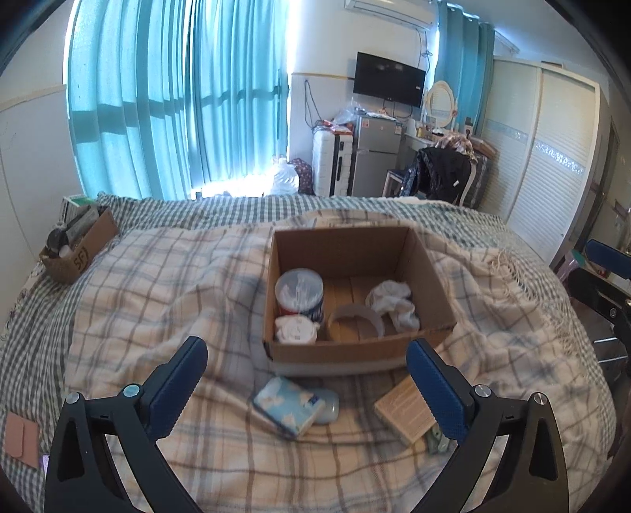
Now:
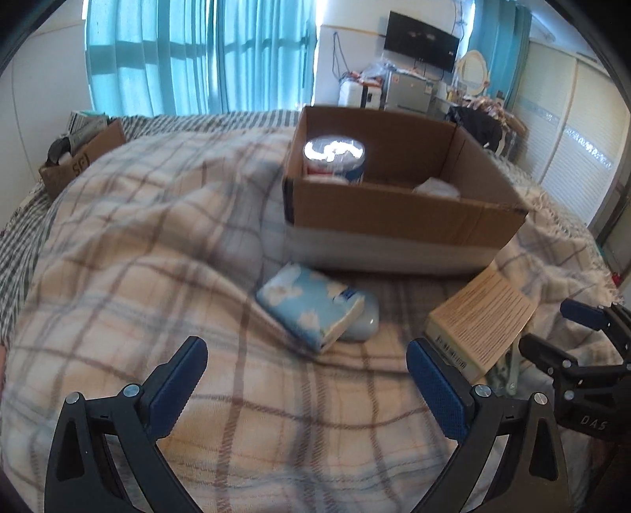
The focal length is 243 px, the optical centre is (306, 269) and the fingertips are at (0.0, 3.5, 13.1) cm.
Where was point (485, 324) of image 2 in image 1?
[415, 409]
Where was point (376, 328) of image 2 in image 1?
[336, 415]
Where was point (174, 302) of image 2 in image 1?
[200, 413]
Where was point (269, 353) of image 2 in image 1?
[266, 439]
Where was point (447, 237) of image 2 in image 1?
[386, 355]
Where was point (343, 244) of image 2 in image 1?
[309, 368]
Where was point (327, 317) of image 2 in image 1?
[300, 418]
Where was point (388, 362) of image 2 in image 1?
[346, 436]
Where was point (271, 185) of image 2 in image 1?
[254, 299]
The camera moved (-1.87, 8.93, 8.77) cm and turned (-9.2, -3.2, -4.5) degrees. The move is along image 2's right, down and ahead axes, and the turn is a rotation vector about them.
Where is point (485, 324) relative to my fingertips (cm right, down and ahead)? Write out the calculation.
In image 1: (415, 409)
Lens distortion: too large to triangulate
Depth ≈ 16.1 cm
Right of the camera ≈ 15.2 cm
Down from the camera ≈ 4.6 cm
From the fingertips = (right, down, depth) − fingertips = (15.2, 4.6, 16.1) − (0.0, 3.5, 13.1) = (15.2, 1.1, 3.0) cm
Between the fingers? no
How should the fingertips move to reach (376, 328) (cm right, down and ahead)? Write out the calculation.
In image 1: (336, 415)
Lens distortion: too large to triangulate
Depth ≈ 19.5 cm
Right of the camera ≈ 5.9 cm
Down from the camera ≈ 5.0 cm
From the fingertips = (right, down, depth) − fingertips = (5.9, 5.0, 19.5) − (0.0, 3.5, 13.1) = (5.9, 1.5, 6.4) cm
Between the fingers? no
